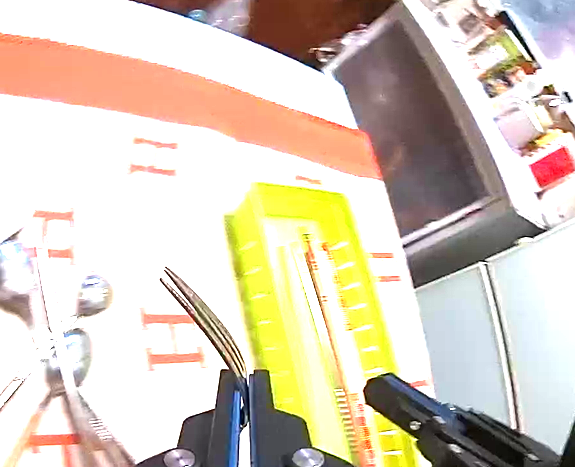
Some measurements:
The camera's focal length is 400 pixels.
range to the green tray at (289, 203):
363 millimetres.
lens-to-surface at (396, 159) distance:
876 millimetres.
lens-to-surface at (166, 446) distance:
226 millimetres.
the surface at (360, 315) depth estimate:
362 millimetres.
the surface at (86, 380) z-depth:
211 millimetres.
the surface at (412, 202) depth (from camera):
830 millimetres.
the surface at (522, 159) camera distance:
791 millimetres.
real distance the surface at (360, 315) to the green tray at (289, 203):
124 millimetres.
